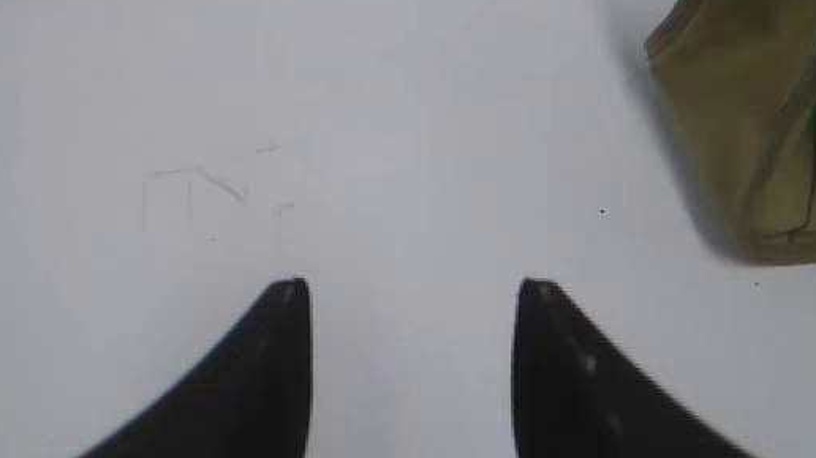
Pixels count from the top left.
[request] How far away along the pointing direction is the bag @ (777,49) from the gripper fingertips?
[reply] approximately 25.0 cm
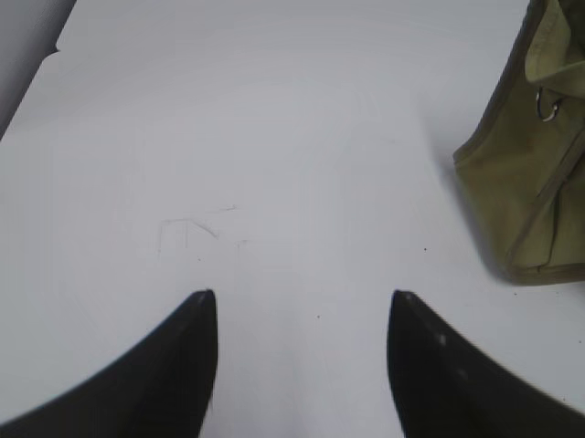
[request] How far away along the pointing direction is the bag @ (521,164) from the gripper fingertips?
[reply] approximately 25.8 cm
